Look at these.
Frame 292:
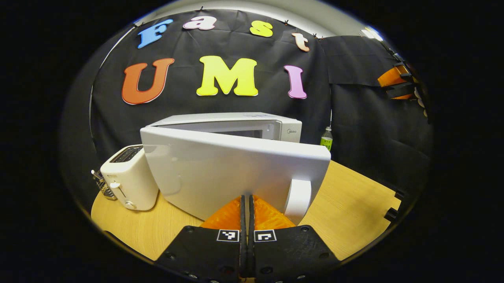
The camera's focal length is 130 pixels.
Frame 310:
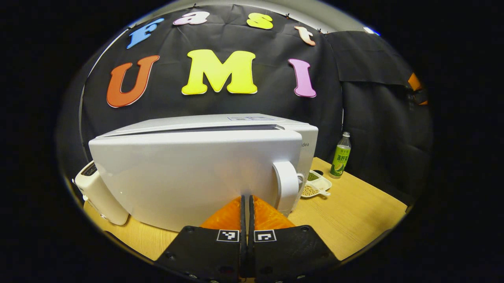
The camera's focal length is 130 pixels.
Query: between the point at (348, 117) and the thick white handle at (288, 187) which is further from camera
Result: The point at (348, 117).
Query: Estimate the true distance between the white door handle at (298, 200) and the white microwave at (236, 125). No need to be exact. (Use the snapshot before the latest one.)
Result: 23cm.
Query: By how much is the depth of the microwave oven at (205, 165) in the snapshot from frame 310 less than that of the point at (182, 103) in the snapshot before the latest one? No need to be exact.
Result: 42cm.
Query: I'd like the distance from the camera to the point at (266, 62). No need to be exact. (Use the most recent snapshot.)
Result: 53cm.
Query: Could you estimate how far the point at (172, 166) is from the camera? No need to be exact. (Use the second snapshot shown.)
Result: 11cm.
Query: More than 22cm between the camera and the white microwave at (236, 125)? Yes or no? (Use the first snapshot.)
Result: Yes.
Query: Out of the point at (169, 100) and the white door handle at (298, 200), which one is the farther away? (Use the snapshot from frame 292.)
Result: The point at (169, 100).
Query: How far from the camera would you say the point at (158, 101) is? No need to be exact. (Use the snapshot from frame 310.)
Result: 40cm.
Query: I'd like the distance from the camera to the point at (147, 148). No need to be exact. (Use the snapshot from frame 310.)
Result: 10cm.
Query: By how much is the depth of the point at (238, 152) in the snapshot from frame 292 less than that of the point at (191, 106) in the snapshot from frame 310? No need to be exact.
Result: 34cm.
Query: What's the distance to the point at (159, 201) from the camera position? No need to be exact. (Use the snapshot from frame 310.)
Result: 12cm.
